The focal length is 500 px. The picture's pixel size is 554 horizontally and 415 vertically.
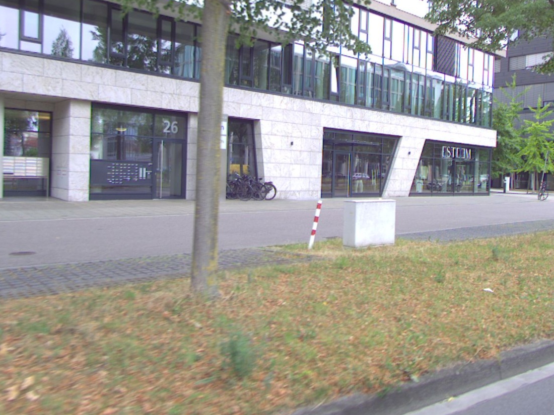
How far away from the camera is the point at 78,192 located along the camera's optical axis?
17.4 metres

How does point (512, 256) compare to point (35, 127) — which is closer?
point (512, 256)

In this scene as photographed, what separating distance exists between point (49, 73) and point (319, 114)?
12284 mm

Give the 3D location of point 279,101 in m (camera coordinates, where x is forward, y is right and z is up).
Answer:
(22.31, 0.10, 4.61)

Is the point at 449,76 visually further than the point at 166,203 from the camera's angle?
Yes

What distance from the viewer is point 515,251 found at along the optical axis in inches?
352

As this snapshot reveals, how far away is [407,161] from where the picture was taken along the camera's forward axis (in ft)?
94.0

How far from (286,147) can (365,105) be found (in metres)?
6.12

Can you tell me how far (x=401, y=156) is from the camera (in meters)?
28.3

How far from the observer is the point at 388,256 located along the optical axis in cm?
802

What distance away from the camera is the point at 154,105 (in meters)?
18.7

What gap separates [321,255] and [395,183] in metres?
20.7

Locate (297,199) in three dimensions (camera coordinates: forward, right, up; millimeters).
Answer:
(21186, 852, 311)

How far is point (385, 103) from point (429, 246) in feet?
73.0

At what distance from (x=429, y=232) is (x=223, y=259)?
6.71 metres

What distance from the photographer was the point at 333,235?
11.9 meters

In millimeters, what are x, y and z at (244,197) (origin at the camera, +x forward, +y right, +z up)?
(20657, -1362, 389)

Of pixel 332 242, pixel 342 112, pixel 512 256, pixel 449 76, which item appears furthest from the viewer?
pixel 449 76

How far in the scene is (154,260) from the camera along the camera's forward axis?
7.80 m

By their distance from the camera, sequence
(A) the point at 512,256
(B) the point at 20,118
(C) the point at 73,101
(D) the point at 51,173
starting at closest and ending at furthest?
(A) the point at 512,256
(C) the point at 73,101
(D) the point at 51,173
(B) the point at 20,118

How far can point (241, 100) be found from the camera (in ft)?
68.9

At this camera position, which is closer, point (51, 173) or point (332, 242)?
point (332, 242)

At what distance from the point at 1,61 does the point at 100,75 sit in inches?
123
